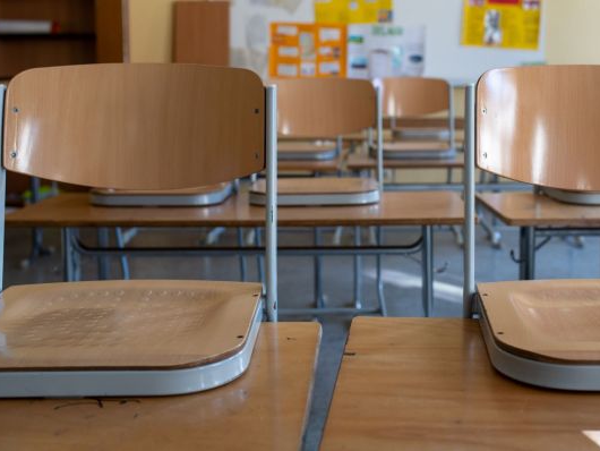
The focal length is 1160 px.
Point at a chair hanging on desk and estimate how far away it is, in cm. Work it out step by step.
Position in the image: (322, 122)
Endpoints: (317, 204), (332, 78)
Span in pixels = sqrt((332 - 317)^2 + (204 - 78)^2) = 127 px
Real span ≈ 36.7 cm
Depth = focal length * real span / span in pixels = 1160 * 36.7 / 127 = 335.2 cm
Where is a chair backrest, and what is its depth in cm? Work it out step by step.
Position in the image: (135, 125)
Endpoints: (6, 125), (264, 125)
Span in pixels = 264 - 6 = 258 px
Real span ≈ 44.7 cm
Depth = focal length * real span / span in pixels = 1160 * 44.7 / 258 = 201.0 cm
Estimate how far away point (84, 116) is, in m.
2.01
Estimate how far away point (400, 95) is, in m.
4.48
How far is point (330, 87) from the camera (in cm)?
337.3
